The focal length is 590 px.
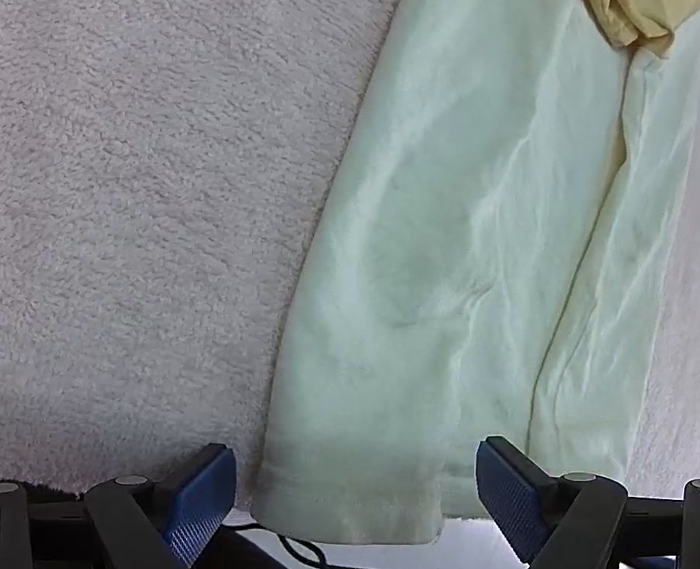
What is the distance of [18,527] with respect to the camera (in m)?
0.074

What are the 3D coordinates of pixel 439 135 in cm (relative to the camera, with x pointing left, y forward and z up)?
(-2.7, 17.2, 4.5)

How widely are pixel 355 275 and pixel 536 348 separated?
0.094 metres

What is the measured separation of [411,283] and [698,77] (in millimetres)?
251

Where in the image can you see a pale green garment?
(478, 219)

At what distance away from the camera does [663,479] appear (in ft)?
1.091

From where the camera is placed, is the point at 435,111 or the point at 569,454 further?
the point at 569,454

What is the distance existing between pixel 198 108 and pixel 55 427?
84 mm

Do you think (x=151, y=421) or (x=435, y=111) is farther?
(x=435, y=111)

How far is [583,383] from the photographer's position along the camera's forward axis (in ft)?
0.781

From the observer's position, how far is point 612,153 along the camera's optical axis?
0.237m

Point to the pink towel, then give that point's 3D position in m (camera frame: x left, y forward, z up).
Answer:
(21, 94), at (0.072, 0.109, 0.042)

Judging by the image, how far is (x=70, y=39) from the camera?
0.114 meters

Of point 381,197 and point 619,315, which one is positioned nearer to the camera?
point 381,197

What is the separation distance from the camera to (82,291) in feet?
0.412

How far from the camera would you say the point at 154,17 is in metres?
0.124

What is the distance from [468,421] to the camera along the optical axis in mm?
198

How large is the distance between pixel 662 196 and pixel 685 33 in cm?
10.8

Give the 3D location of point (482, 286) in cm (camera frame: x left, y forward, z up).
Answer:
(-4.3, 18.8, 0.0)
